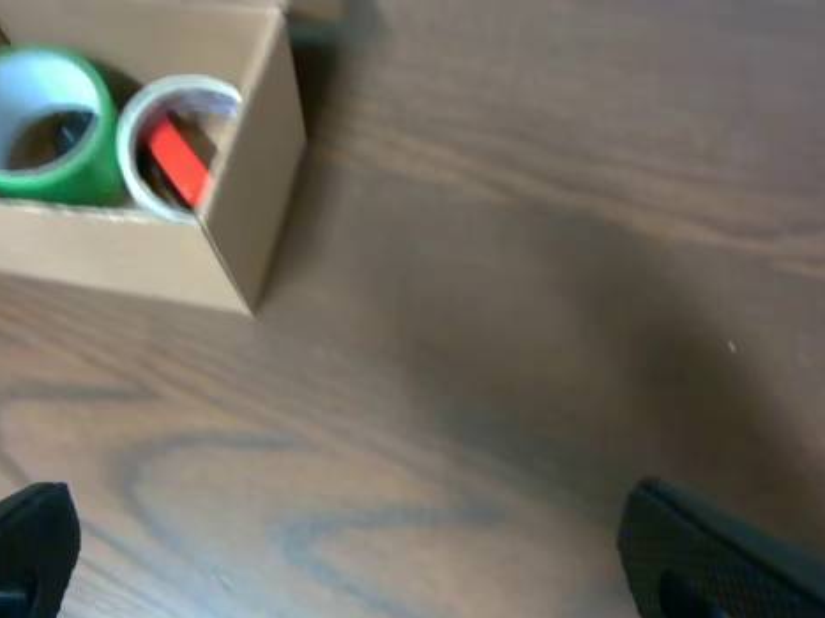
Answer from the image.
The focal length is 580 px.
Q: quick check: the pale tape roll at (182,94) left or right of the tool tip
Format: JSON
A: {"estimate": "left"}
Q: In the left-right direction, how far is the green roll at (29,90) from the fingers? Use inches. Format: JSON Positive means right.
A: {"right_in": -7.5}
Q: fingertips to the green roll at (29,90), forward component along the tool axis only? Use inches. Format: JSON
A: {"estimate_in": 11.5}
Q: Determine the vertical component, in the gripper camera image, of the pale tape roll at (182,94)'s offset from the gripper's pointing line. Use inches. Format: JSON Positive means down.
A: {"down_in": -1.9}
Q: How far forward along the tool axis does the pale tape roll at (182,94) sit relative to the gripper's fingertips? Use inches. Format: JSON
A: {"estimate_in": 12.3}
